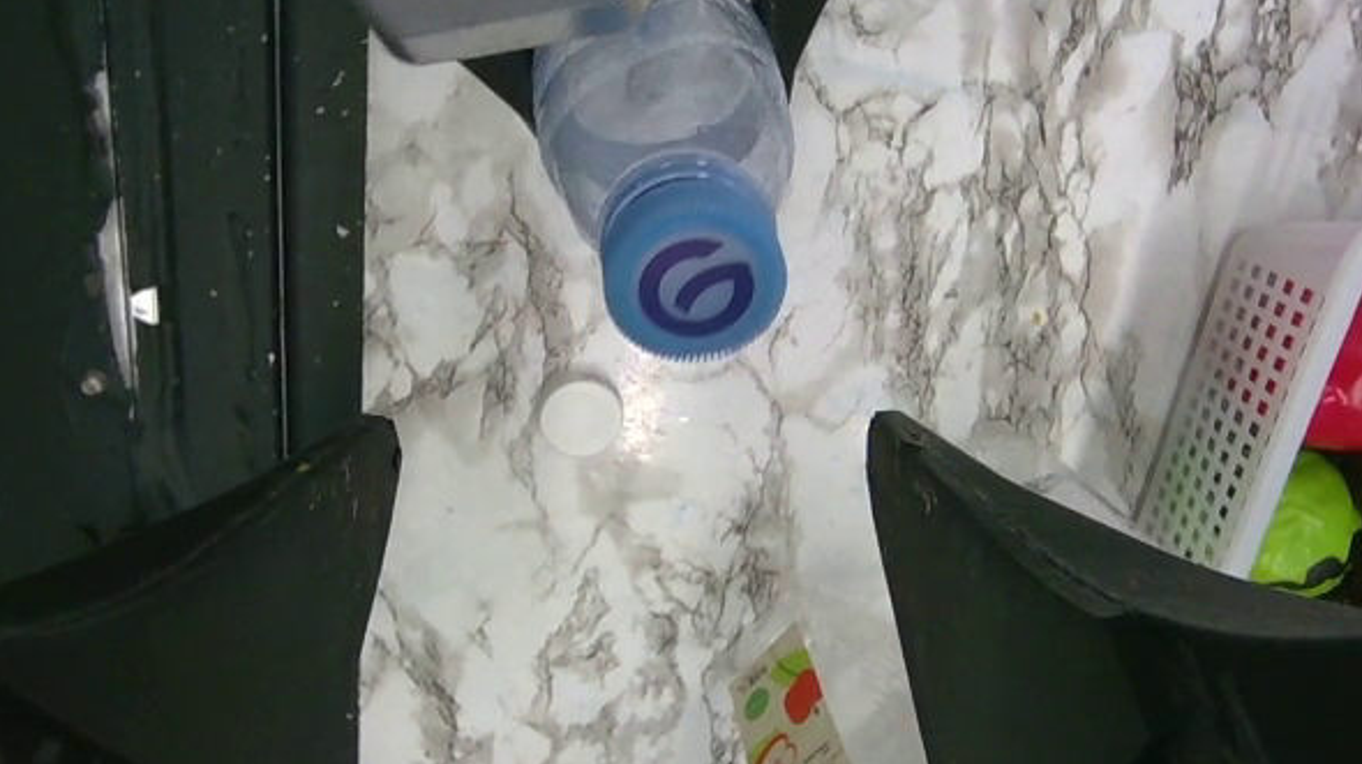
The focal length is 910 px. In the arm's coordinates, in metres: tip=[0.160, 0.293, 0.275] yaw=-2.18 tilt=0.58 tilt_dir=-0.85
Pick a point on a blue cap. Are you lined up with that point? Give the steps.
Blue cap: at (689, 250)
Where the gripper would land: (559, 175)
Offset right in the picture ≈ 0.011 m
Offset up in the picture ≈ 0.028 m (measured in the arm's xy plane; from this camera angle, the point appears below the landing spot)
Picture right, in the arm's axes = (cos(yaw), sin(yaw)) = (cos(-2.18), sin(-2.18)) = (-0.572, -0.820)
Picture up, in the arm's axes = (-sin(yaw), cos(yaw)) = (0.820, -0.572)
Move = offset right × picture right + offset up × picture up = 0.011 × (-0.572, -0.820) + 0.028 × (0.820, -0.572) = (0.017, -0.025) m
Goal = tip + move = (0.160, 0.293) + (0.017, -0.025) = (0.177, 0.268) m
Length of the move = √(0.017² + (-0.025)²) = 0.030 m
Lined up (within 0.02 m)? 0.030 ≥ 0.02, so no
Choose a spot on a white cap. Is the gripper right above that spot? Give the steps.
White cap: at (580, 416)
Where the gripper would land: (559, 175)
Offset right in the picture ≈ 0.004 m
Offset up in the picture ≈ -0.113 m
Picture right, in the arm's axes = (cos(yaw), sin(yaw)) = (cos(-2.18), sin(-2.18)) = (-0.572, -0.820)
Picture up, in the arm's axes = (-sin(yaw), cos(yaw)) = (0.820, -0.572)
Move = offset right × picture right + offset up × picture up = 0.004 × (-0.572, -0.820) + (-0.113) × (0.820, -0.572) = (-0.095, 0.061) m
Goal = tip + move = (0.160, 0.293) + (-0.095, 0.061) = (0.065, 0.354) m
Length of the move = √((-0.095)² + 0.061²) = 0.113 m
Lined up (within 0.02 m)? 0.113 ≥ 0.02, so no
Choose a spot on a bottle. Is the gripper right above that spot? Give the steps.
Bottle: at (663, 116)
Where the gripper would land: (559, 175)
Offset right in the picture ≈ 0.012 m
Offset up in the picture ≈ 0.046 m
Picture right, in the arm's axes = (cos(yaw), sin(yaw)) = (cos(-2.18), sin(-2.18)) = (-0.572, -0.820)
Picture up, in the arm's axes = (-sin(yaw), cos(yaw)) = (0.820, -0.572)
Move = offset right × picture right + offset up × picture up = 0.012 × (-0.572, -0.820) + 0.046 × (0.820, -0.572) = (0.031, -0.036) m
Goal = tip + move = (0.160, 0.293) + (0.031, -0.036) = (0.191, 0.257) m
Length of the move = √(0.031² + (-0.036)²) = 0.048 m
Lined up (within 0.02 m)? 0.048 ≥ 0.02, so no
